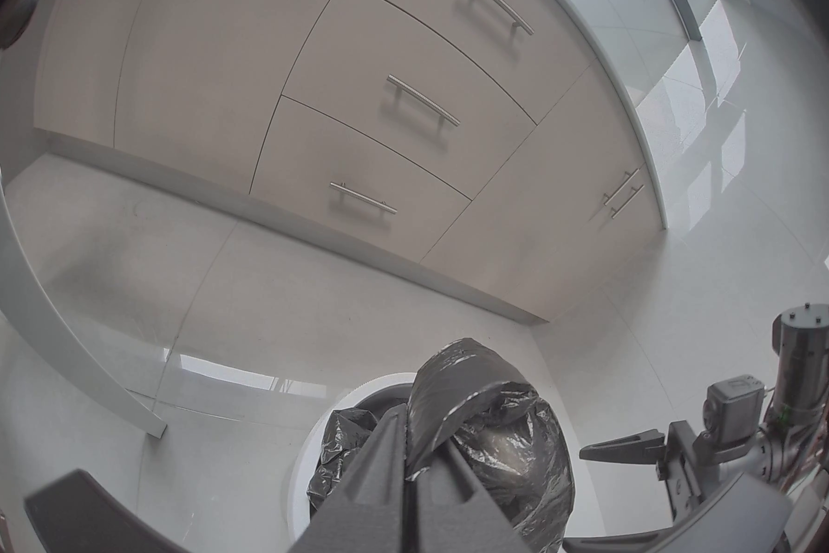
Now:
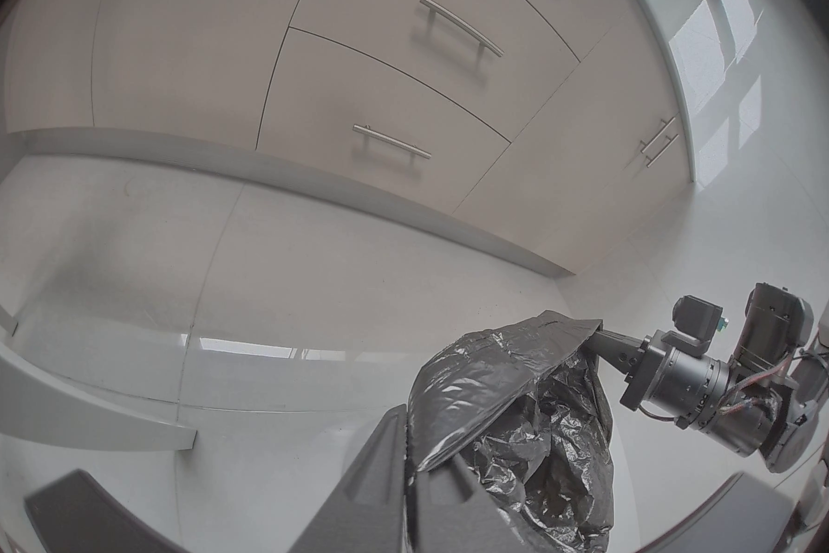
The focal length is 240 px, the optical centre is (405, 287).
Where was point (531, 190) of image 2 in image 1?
[494, 242]
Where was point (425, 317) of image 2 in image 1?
[385, 355]
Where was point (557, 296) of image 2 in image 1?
[531, 342]
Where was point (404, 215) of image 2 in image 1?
[378, 260]
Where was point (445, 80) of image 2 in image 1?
[410, 146]
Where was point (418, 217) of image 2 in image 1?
[391, 263]
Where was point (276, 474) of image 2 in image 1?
[228, 473]
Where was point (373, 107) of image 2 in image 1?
[348, 167]
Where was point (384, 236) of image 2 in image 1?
[357, 279]
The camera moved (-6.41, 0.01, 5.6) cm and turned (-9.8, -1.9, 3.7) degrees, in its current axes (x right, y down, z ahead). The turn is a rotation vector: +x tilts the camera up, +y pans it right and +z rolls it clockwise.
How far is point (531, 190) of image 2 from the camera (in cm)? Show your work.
Same point in image 1: (494, 242)
Lens distortion: too large to triangulate
Estimated depth ≈ 54.7 cm
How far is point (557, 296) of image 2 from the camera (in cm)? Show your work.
Same point in image 1: (531, 342)
Lens distortion: too large to triangulate
Estimated depth ≈ 99.9 cm
